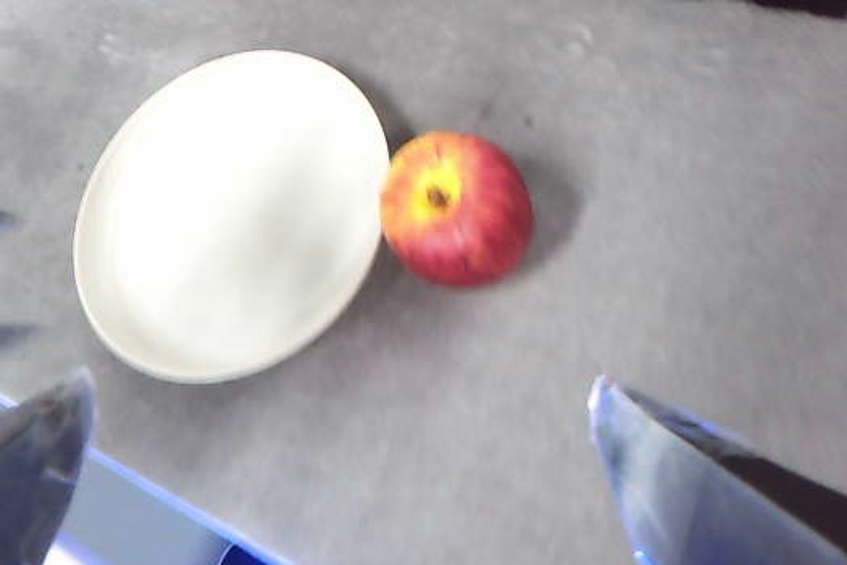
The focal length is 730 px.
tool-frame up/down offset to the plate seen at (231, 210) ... Down: 6.2 cm.
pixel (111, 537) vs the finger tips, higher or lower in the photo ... Lower.
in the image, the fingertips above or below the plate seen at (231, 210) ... Below.
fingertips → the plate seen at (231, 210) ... 32.2 cm.
